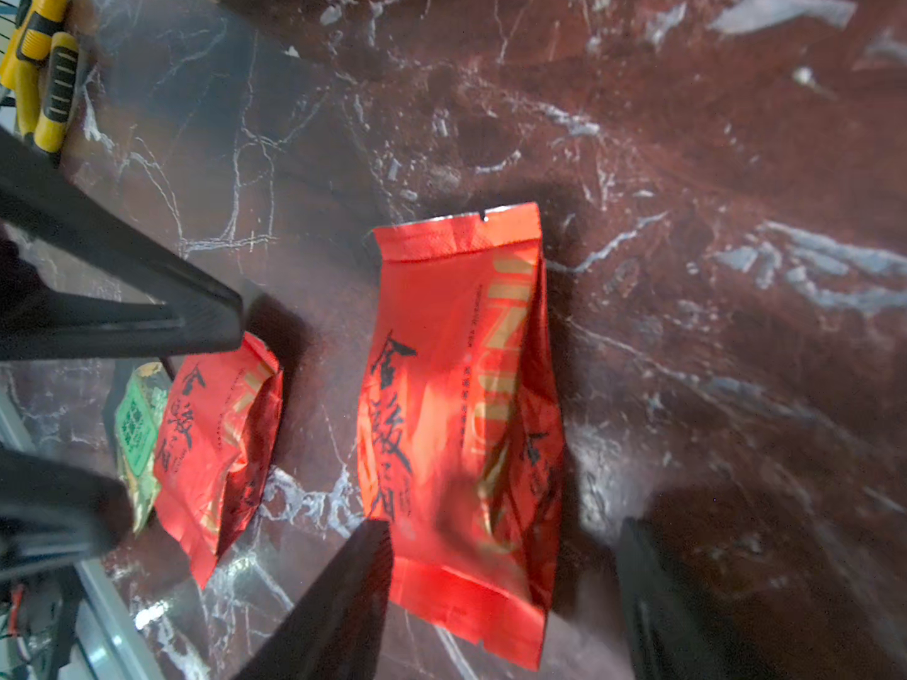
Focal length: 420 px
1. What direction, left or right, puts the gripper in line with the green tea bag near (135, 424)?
Left
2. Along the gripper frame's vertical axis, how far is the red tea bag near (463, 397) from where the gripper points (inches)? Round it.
Up 1 inch
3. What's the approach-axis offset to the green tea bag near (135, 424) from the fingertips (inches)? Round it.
5 inches
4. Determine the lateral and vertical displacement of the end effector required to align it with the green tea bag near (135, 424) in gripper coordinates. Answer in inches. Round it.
Left 8 inches; down 3 inches
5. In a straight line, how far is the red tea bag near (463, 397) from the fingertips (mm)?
31 millimetres
